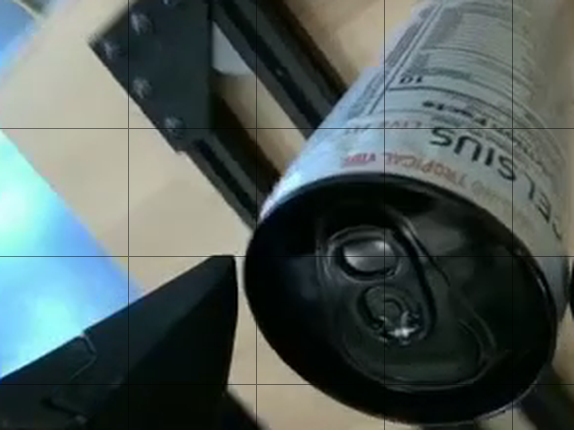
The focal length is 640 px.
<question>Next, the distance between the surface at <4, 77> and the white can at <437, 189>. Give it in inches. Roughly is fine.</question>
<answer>About 12 inches</answer>
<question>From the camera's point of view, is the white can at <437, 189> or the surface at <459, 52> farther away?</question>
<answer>The surface at <459, 52></answer>
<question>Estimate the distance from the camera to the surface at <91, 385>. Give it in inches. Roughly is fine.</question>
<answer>About 3 inches</answer>
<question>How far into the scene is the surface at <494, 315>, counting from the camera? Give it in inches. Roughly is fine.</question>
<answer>About 4 inches</answer>
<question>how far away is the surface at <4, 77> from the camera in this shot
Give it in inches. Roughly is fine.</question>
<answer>About 13 inches</answer>
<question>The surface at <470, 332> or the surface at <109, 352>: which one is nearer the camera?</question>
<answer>The surface at <109, 352></answer>
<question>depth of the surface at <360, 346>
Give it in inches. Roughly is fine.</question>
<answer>About 4 inches</answer>
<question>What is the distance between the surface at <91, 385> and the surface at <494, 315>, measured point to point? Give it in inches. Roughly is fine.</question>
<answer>About 2 inches</answer>
